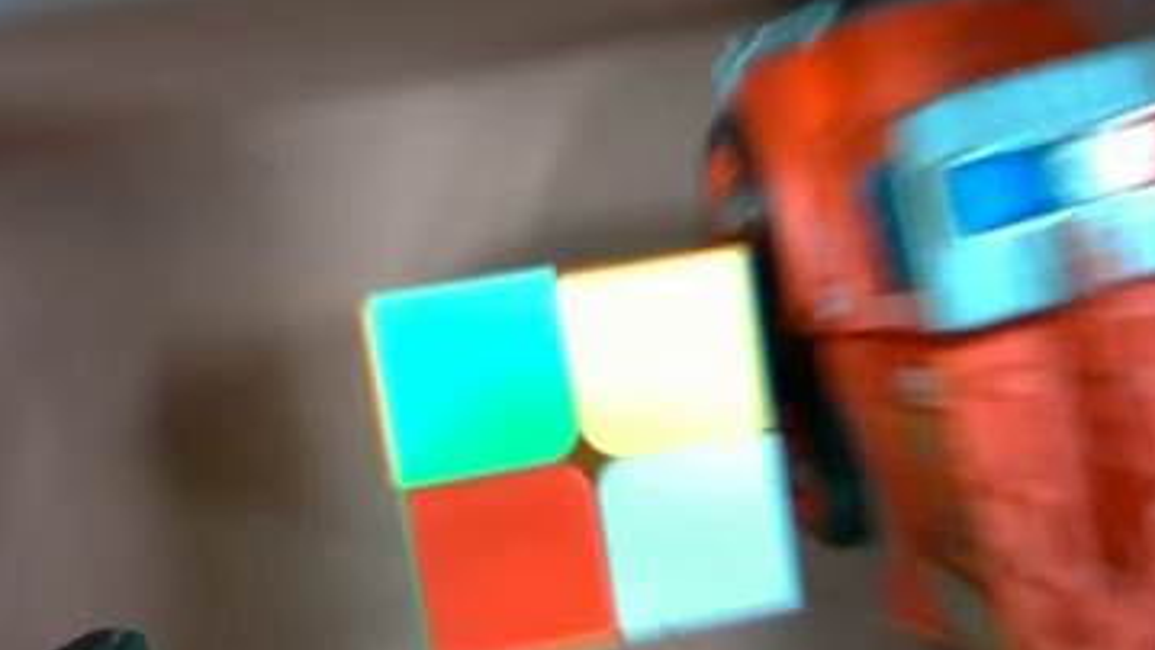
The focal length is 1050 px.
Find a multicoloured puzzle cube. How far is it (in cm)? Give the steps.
Location: (571, 387)
Opposite edges: (552, 267), (616, 644)
Size in pixels = √((616 - 552)² + (644 - 267)²) = 382 px
True size ≈ 4.5 cm
Distance = focal length × true size / size in pixels = 1050 × 4.5 / 382 = 12.4 cm
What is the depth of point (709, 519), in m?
0.124
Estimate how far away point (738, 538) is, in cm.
12.4
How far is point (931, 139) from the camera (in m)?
0.117
